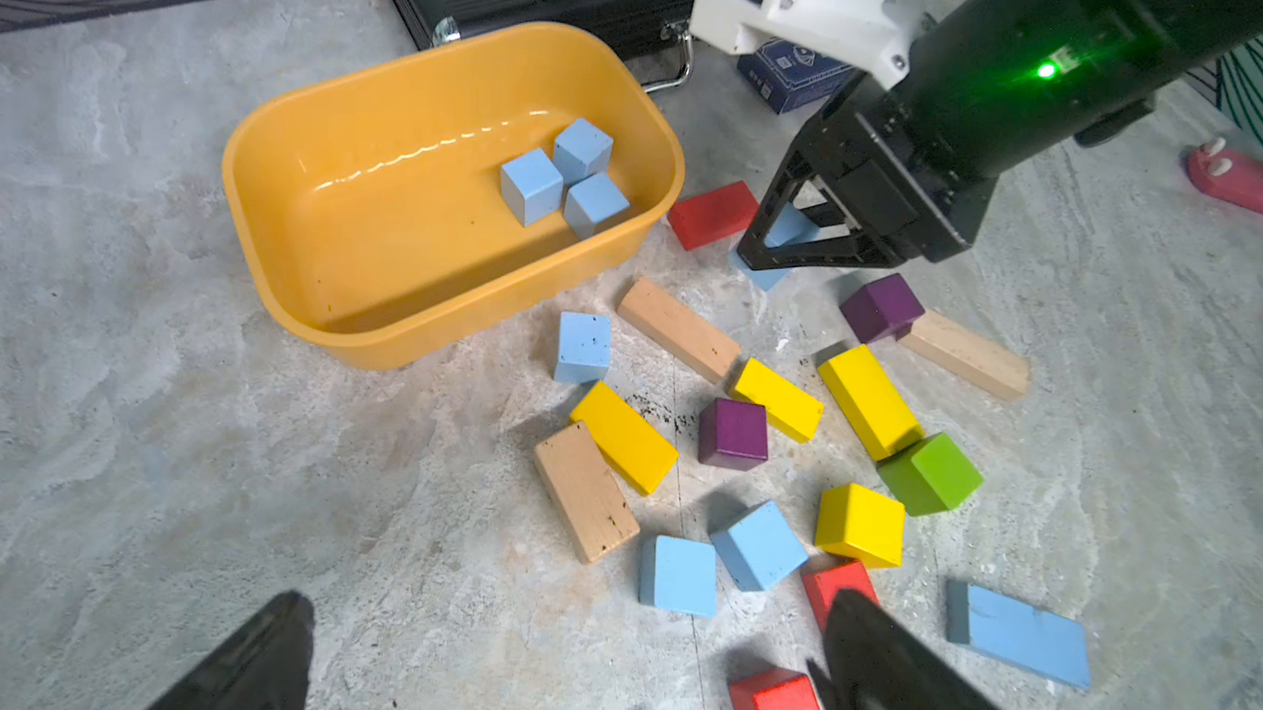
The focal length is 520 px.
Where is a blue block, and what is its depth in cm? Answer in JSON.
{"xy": [1009, 629], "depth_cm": 26.4}
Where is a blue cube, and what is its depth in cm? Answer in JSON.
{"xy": [528, 176], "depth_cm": 33.4}
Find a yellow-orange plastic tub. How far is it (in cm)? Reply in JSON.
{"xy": [390, 252], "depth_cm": 33.5}
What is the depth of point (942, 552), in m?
0.29
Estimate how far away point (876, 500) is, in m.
0.27
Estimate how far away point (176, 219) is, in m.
0.34
